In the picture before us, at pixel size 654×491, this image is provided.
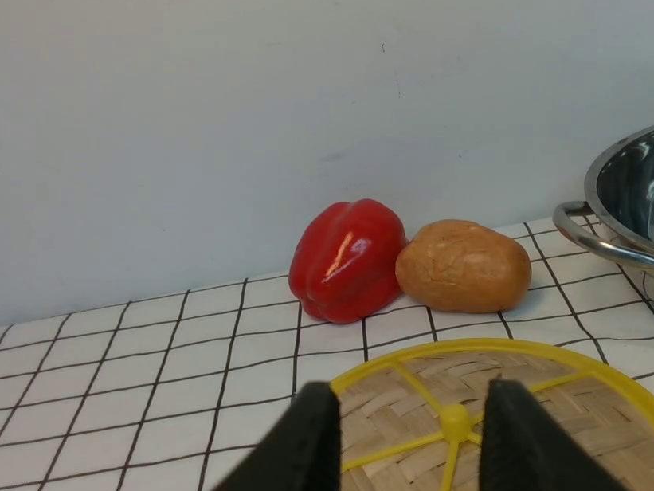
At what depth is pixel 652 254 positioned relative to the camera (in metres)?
0.372

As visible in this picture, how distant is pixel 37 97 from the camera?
536 millimetres

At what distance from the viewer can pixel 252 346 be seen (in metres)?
0.510

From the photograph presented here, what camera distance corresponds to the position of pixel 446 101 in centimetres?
55.2

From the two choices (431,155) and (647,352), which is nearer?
(647,352)

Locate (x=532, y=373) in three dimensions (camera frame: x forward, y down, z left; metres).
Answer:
(0.378, 0.069, -0.110)

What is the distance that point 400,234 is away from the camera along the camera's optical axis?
20.14 inches

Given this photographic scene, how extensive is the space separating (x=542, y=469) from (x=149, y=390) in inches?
17.17

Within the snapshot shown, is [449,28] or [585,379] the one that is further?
[449,28]

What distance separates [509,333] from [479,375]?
80mm

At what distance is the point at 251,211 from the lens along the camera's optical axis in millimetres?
584

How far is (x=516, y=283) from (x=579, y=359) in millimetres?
80

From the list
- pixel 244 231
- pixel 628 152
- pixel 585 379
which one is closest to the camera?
pixel 585 379

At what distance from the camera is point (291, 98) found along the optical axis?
1.787 feet

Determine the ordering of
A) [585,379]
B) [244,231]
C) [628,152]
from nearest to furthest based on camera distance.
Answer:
[585,379] < [628,152] < [244,231]

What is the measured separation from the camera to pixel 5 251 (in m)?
0.590

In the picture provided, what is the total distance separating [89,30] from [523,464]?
0.501 metres

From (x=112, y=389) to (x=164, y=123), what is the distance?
0.195m

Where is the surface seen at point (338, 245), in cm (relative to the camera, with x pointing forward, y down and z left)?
(48.8, 0.0, -0.8)

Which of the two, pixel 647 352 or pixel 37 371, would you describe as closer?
pixel 647 352

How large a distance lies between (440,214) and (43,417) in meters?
0.328

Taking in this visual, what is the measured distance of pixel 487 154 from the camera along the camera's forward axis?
57.2 cm

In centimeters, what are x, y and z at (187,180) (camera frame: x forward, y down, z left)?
(57.0, -5.0, 10.7)
